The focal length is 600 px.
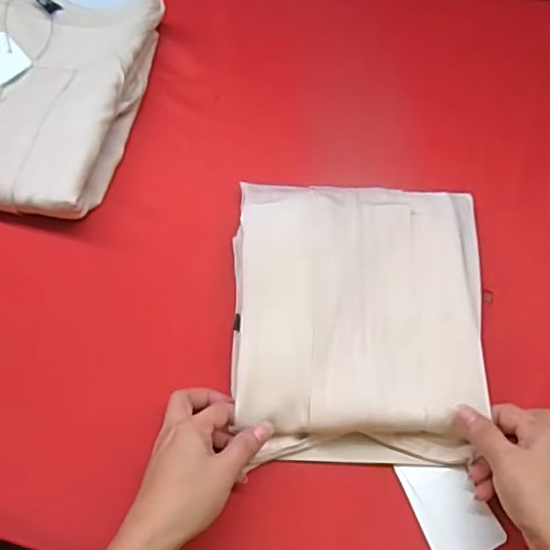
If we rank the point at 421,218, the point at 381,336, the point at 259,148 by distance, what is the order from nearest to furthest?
the point at 381,336
the point at 421,218
the point at 259,148

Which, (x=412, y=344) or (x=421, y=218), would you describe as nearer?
(x=412, y=344)

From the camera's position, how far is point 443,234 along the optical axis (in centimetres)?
52.9

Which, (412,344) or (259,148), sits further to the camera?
(259,148)

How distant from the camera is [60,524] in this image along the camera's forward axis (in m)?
0.427

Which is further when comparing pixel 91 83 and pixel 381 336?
pixel 91 83

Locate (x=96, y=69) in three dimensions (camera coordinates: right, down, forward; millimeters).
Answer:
(-167, -182, 596)

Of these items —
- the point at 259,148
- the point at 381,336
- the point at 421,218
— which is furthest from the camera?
the point at 259,148

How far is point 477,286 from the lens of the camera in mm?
514

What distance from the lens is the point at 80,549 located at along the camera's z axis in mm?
409

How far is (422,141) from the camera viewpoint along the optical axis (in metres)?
0.634

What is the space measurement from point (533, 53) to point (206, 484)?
1.876 ft

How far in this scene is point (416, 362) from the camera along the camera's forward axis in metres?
0.470

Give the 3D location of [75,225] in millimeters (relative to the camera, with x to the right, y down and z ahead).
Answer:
(-179, -39, 542)

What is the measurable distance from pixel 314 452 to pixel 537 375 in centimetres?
21.3

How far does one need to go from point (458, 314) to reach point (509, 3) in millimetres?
415

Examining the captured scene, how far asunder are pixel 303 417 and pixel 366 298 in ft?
0.361

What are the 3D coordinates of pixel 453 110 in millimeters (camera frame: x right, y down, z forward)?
(177, -154, 656)

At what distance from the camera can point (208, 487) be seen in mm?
375

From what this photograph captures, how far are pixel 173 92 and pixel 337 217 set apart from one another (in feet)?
0.759

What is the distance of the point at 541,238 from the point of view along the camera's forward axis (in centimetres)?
59.1

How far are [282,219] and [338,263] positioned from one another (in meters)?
0.059

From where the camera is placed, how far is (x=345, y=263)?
49.6 cm
